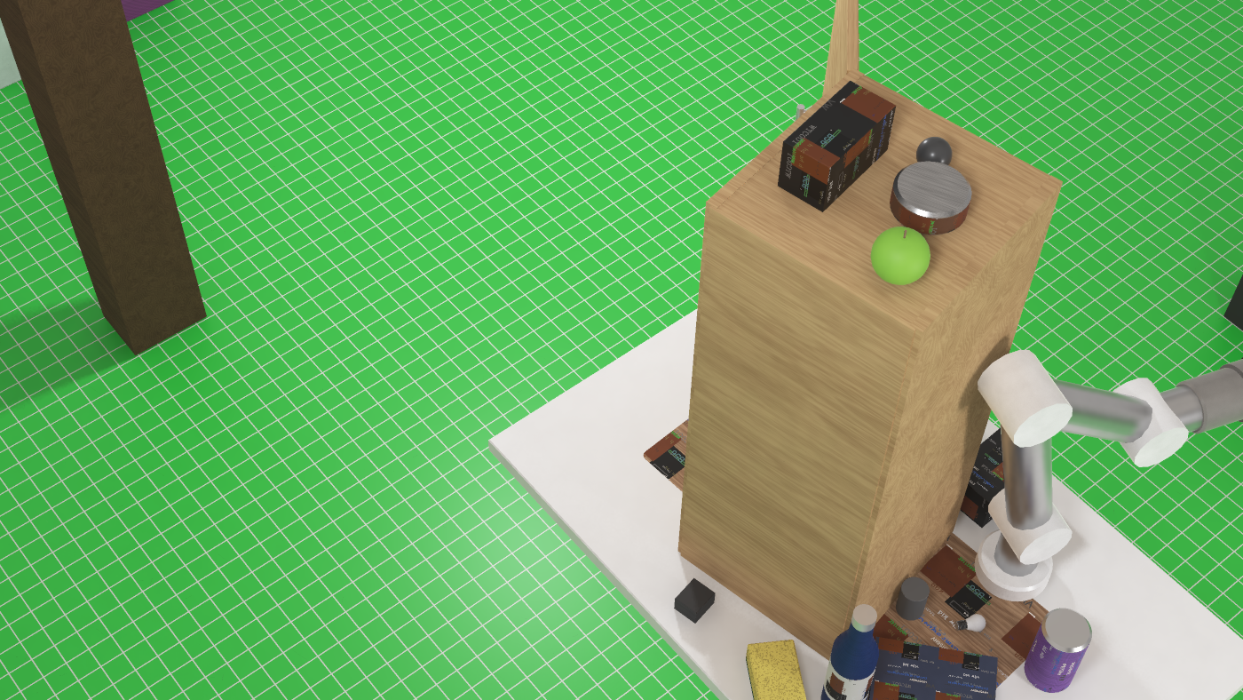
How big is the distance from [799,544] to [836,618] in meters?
0.13

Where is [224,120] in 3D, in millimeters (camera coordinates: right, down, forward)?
(-913, -527, 3934)

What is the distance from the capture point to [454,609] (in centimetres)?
315.2

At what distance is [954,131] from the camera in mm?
1958

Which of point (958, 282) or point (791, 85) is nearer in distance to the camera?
point (958, 282)

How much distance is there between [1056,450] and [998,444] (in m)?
0.96

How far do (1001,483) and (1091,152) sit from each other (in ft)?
5.53

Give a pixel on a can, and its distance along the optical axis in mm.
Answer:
[1057,650], 2233 mm

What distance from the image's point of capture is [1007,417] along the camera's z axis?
2039mm

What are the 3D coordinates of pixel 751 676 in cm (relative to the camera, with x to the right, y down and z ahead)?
(17.5, 44.0, 230.6)

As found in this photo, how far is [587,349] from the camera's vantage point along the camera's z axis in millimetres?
3536

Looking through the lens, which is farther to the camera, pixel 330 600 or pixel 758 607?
pixel 330 600

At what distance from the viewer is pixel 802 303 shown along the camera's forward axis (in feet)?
6.15

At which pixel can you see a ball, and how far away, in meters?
[934, 151], 1.887 meters

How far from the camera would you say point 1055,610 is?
2263 mm

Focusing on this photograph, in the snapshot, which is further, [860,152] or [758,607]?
[758,607]

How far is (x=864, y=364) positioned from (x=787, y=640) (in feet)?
1.95

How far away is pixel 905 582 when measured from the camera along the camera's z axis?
2364 millimetres

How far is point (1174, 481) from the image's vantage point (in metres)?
3.36
